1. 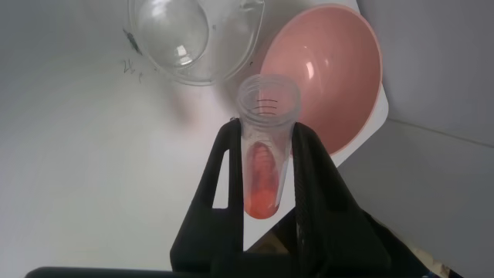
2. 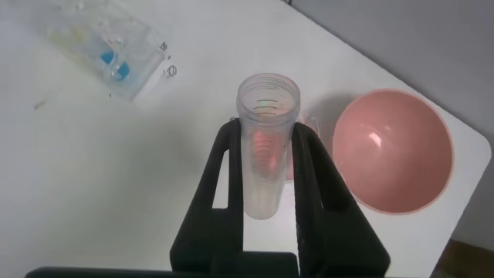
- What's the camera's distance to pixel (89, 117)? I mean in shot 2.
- about 346 mm
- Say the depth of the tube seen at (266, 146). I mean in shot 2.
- about 126 mm
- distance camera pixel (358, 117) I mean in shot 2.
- about 337 mm
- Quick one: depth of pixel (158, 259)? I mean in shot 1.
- about 316 mm
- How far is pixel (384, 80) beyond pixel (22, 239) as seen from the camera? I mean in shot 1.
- about 124 mm
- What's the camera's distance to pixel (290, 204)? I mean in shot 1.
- about 379 mm
